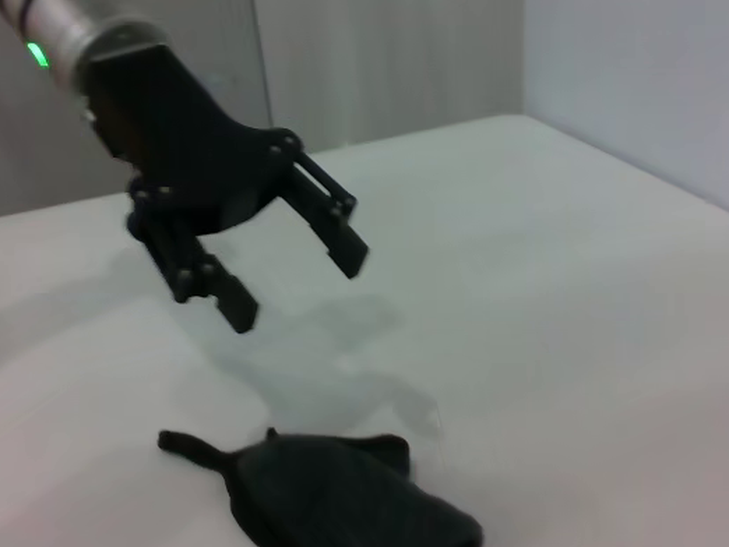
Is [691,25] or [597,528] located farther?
[691,25]

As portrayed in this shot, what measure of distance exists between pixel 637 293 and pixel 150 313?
0.326 meters

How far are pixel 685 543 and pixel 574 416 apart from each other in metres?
0.095

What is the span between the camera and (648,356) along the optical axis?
0.498 m

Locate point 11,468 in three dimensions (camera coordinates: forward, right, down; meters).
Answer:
(0.445, -0.184, 0.102)

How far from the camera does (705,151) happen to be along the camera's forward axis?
0.662 m

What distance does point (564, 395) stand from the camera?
0.471 m

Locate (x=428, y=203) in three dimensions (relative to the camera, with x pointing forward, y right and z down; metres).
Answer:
(0.702, 0.053, -0.059)

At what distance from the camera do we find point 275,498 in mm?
382

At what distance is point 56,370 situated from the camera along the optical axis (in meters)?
0.522

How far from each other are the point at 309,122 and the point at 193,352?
1.423m

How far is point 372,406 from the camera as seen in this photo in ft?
1.542

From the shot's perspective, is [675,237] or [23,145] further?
[23,145]

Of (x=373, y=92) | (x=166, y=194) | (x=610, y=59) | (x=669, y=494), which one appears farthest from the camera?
(x=373, y=92)

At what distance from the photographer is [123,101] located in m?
0.359

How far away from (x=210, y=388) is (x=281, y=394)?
0.044m

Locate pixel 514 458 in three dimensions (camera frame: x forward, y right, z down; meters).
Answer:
(0.428, 0.076, 0.093)

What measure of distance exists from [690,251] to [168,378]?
37.0 cm

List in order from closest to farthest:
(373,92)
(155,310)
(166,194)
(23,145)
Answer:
(166,194) → (155,310) → (373,92) → (23,145)

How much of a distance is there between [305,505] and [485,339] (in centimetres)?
19.1

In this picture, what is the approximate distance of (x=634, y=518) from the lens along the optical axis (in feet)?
1.272

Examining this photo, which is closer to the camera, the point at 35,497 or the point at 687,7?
the point at 35,497

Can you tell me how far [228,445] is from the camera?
44.8cm
